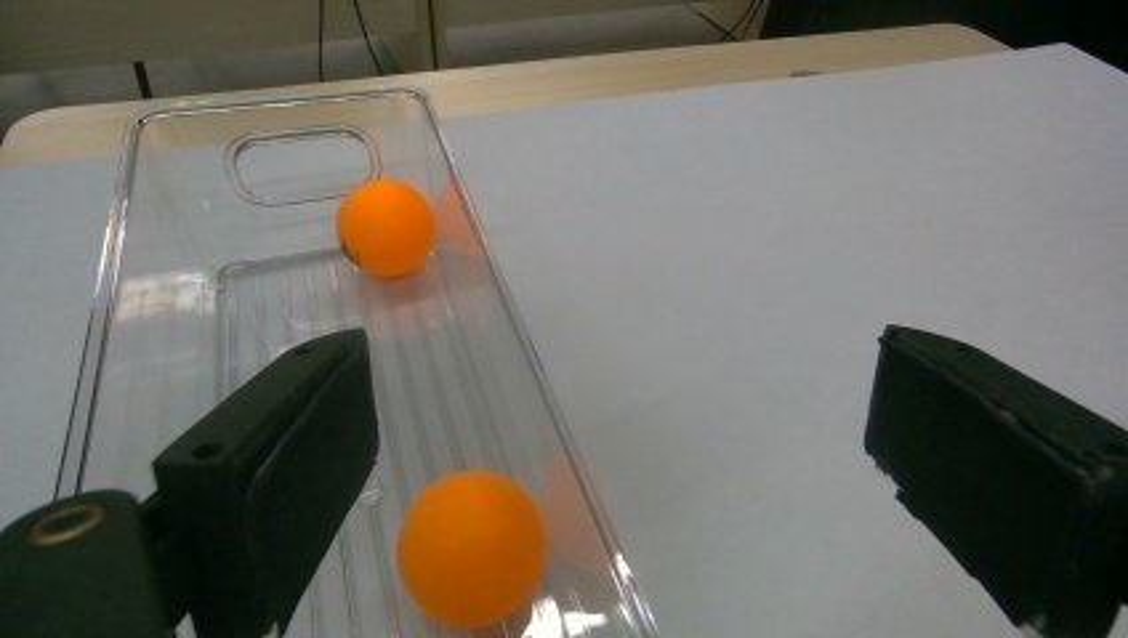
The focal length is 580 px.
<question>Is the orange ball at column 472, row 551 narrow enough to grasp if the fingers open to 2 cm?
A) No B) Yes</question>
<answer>A)</answer>
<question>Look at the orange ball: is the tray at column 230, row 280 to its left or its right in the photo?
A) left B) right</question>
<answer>A)</answer>
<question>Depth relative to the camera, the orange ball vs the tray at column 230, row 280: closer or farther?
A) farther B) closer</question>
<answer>B)</answer>
